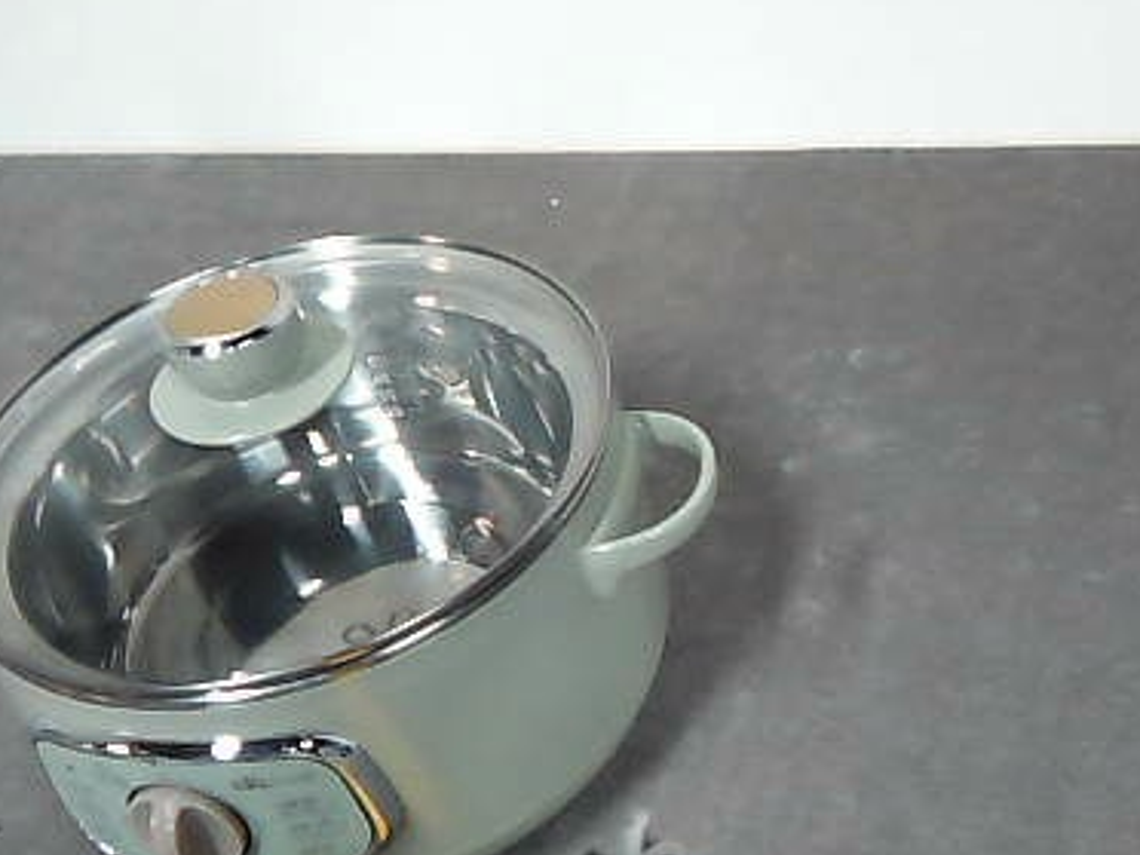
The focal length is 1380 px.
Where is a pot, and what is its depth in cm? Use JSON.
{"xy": [326, 574], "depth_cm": 59.8}
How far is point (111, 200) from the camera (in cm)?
89.3
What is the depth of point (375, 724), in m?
0.422
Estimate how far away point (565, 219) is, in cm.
79.8
